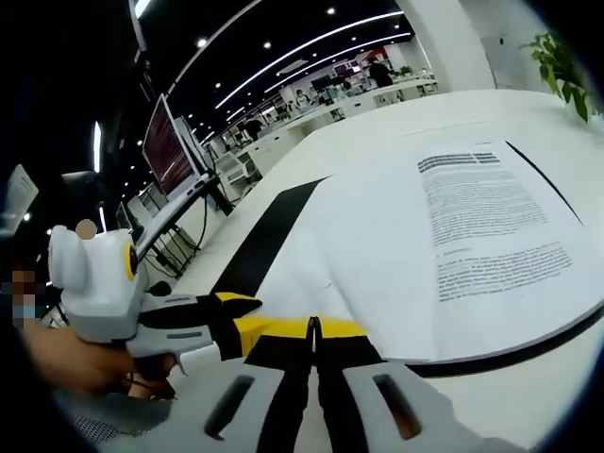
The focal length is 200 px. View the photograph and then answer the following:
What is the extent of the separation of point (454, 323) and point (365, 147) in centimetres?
42.2

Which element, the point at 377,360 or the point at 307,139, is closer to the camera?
the point at 377,360

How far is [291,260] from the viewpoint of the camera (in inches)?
9.19

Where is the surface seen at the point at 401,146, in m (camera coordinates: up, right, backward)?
(0.168, 0.182, -0.342)

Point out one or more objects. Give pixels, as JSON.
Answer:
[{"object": "printed page", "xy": [491, 217]}]

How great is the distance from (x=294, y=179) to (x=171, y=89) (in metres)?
3.789

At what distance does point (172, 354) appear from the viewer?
90mm

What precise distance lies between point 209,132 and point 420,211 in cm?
636.3

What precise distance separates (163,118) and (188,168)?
15.3 centimetres

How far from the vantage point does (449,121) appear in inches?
13.57

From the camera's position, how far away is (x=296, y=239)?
0.264 meters

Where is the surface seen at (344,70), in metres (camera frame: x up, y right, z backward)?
(3.902, 0.848, -3.622)

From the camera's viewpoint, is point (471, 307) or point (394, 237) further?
point (394, 237)

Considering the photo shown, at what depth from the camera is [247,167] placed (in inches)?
118.63

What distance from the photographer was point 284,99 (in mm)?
5101

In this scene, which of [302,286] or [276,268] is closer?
[302,286]

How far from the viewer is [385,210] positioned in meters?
0.212

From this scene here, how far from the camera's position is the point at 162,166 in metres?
0.465
